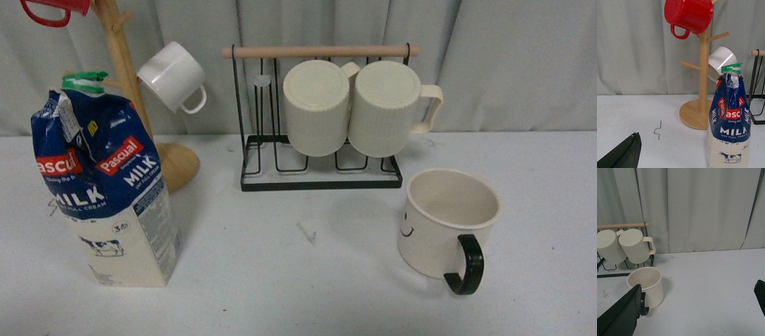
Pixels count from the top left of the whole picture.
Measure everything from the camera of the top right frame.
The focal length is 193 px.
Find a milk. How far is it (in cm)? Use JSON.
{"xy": [730, 130], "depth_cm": 28.0}
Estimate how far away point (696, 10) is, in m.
0.35
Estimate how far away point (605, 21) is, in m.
0.46
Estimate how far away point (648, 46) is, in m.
0.51
